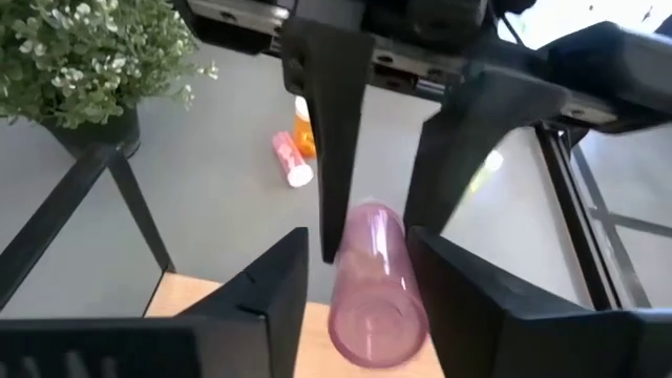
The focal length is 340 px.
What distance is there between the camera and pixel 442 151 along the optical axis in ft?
0.394

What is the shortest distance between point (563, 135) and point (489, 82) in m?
0.501

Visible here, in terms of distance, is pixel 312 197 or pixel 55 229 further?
pixel 312 197

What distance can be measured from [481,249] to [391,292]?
32.9 centimetres

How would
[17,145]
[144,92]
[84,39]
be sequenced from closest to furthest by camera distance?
1. [84,39]
2. [144,92]
3. [17,145]

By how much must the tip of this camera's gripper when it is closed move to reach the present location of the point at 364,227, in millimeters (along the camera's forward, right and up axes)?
(5, 0, 5)

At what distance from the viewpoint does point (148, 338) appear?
0.035 m

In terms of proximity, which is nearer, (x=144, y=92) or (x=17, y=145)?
(x=144, y=92)

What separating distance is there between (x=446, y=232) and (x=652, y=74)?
0.287 m

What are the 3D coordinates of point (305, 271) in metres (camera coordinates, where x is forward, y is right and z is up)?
(0.091, -0.007, -0.022)

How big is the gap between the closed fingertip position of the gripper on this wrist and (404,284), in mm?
24

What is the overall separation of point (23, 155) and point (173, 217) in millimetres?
162

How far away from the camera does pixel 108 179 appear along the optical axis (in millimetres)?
145

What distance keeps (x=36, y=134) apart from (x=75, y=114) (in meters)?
0.172

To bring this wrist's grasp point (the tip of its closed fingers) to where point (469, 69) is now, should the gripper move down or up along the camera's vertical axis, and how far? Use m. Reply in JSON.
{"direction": "up", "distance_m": 0.060}

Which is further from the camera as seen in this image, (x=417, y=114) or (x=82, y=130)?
(x=417, y=114)

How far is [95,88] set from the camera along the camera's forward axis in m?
0.233

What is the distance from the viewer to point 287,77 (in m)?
0.134

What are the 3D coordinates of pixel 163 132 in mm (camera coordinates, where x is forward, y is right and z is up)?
(382, -188, 61)

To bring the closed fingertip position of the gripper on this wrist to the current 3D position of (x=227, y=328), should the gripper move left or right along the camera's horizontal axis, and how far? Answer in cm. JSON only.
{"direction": "left", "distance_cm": 2.3}

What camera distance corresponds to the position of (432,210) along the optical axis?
0.385ft

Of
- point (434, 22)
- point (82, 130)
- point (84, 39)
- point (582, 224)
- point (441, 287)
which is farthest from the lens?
point (582, 224)

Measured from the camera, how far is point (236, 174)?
367 millimetres

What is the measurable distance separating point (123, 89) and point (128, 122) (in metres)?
0.078

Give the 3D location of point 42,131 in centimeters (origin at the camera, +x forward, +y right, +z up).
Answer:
(35.1, -29.9, 5.7)

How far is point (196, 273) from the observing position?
297mm

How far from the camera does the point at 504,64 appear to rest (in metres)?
0.123
